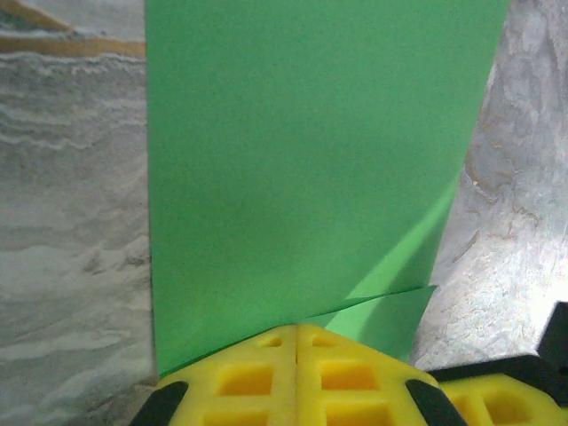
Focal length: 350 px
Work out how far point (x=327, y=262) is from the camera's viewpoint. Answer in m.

From the lens, point (x=327, y=262) is about 0.094 m away.

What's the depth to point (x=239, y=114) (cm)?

The range from the camera to point (x=239, y=114) is 6.6 cm.

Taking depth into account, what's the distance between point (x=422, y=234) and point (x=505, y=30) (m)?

The Euclidean distance from point (x=422, y=234) to point (x=505, y=30) measures 0.081 m.

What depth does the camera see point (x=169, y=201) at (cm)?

Point (x=169, y=201) lies at roughly 6.2 cm from the camera.

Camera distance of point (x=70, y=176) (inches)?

Measured from the camera, point (x=70, y=176) is 2.0 in away.

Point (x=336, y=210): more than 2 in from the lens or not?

Yes

